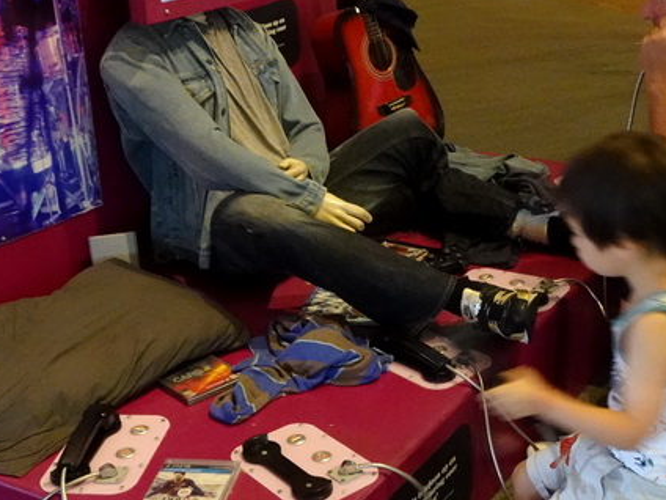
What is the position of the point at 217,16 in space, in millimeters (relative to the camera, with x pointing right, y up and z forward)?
(-256, 521, 2661)

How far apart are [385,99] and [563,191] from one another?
1858 mm

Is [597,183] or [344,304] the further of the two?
[344,304]

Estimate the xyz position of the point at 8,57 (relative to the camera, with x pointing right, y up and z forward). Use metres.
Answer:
(-0.64, 0.38, 2.39)

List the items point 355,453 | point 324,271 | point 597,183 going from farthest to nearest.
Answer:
point 324,271 > point 355,453 > point 597,183

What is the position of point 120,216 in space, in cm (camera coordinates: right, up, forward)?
(-49, 8, 276)

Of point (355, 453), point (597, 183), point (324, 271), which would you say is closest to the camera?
point (597, 183)

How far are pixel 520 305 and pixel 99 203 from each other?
3.33 feet

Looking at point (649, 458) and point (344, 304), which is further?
point (344, 304)

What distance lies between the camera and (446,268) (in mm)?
2600

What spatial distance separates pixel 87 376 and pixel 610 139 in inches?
43.9

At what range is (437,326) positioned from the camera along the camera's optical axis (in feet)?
7.90

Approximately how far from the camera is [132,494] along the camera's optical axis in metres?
1.91

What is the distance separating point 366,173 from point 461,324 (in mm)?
562

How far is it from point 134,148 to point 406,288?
2.32 feet

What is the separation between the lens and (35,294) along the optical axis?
2.57m

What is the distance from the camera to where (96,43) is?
8.55 ft

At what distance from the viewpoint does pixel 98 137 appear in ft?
8.73

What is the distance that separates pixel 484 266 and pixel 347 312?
39 cm

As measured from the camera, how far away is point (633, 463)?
1528mm

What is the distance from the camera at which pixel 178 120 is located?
2.41 meters

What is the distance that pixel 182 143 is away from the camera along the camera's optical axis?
95.0 inches
